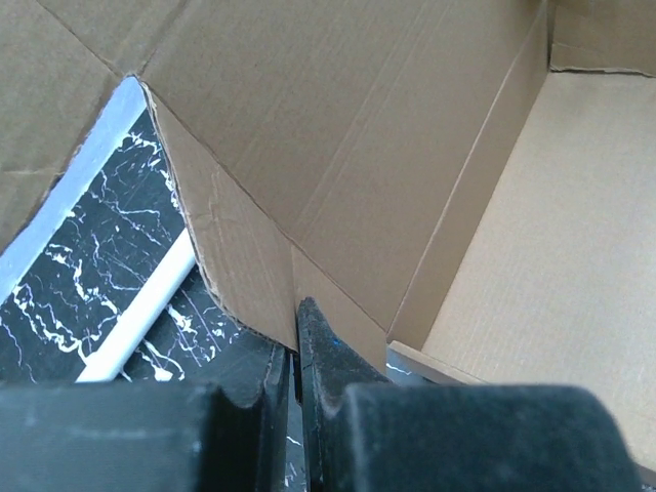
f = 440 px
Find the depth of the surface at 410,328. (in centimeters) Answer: 26.6 cm
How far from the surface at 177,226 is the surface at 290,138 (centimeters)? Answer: 31.2 cm
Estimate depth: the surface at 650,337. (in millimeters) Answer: 254 mm
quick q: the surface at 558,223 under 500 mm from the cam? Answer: yes
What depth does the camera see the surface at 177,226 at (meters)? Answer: 0.428 m
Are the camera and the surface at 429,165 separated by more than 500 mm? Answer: no
